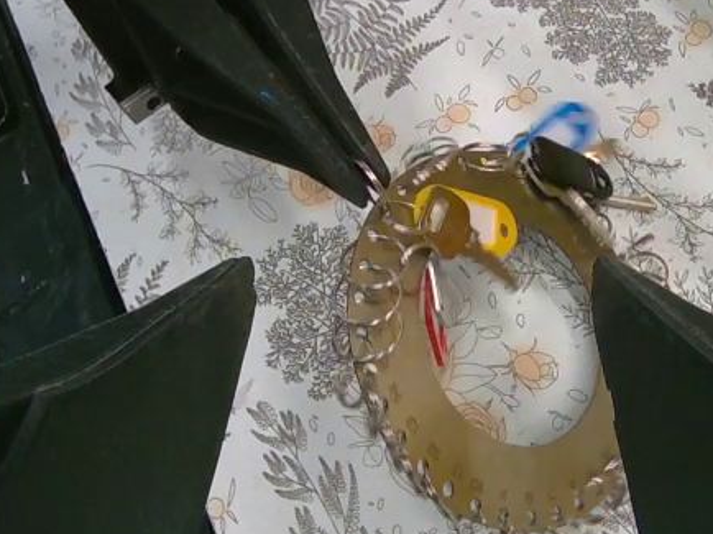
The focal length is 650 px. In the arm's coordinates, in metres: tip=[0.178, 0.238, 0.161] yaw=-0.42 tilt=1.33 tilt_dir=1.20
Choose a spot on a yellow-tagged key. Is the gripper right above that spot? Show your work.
Yellow-tagged key: at (493, 220)
Going straight down, the gripper lands at: (485, 382)
Error right in the picture ≈ 0.008 m
Error up in the picture ≈ 0.067 m
Picture right, in the arm's axes = (cos(yaw), sin(yaw)) = (cos(-0.42), sin(-0.42)) = (0.913, -0.408)
Picture up, in the arm's axes = (-sin(yaw), cos(yaw)) = (0.408, 0.913)
Move = error right × picture right + error up × picture up = 0.008 × (0.913, -0.408) + 0.067 × (0.408, 0.913) = (0.035, 0.058) m
Goal = tip + move = (0.178, 0.238) + (0.035, 0.058) = (0.213, 0.296) m
Distance to move = √(0.035² + 0.058²) = 0.068 m
Lined up (within 0.02 m)? 0.068 ≥ 0.02, so no
